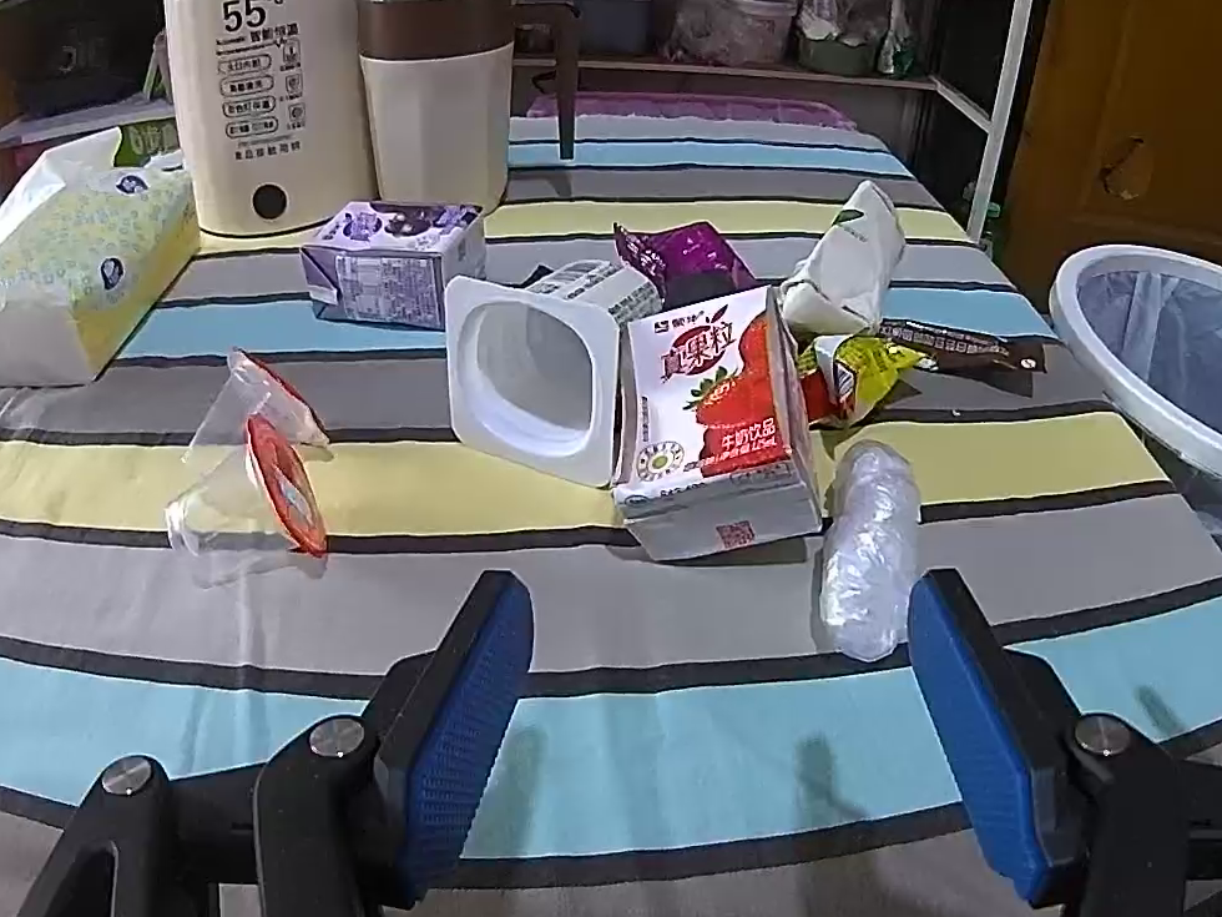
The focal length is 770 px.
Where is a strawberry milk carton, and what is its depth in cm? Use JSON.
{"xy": [717, 442], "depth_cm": 20.8}
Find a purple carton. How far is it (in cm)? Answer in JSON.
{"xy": [377, 261], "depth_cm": 29.3}
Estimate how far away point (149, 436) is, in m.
0.238
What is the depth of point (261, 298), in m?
0.325
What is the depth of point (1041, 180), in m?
1.282
